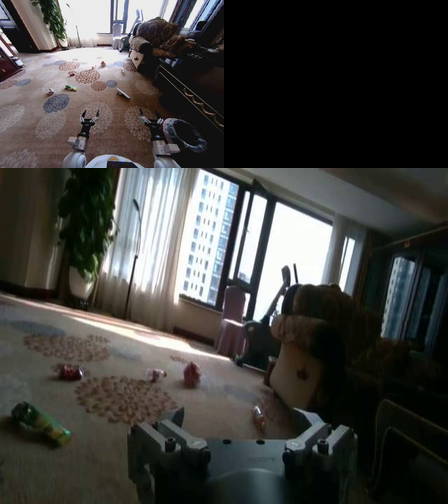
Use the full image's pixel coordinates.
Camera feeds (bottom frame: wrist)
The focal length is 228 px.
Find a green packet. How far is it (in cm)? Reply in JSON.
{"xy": [41, 421], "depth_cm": 87.3}
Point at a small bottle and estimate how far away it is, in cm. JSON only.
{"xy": [155, 374], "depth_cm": 169.2}
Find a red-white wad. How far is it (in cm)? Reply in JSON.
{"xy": [192, 373], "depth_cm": 186.4}
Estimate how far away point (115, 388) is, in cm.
139.1
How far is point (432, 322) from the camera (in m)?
2.85
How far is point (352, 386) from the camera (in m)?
1.64
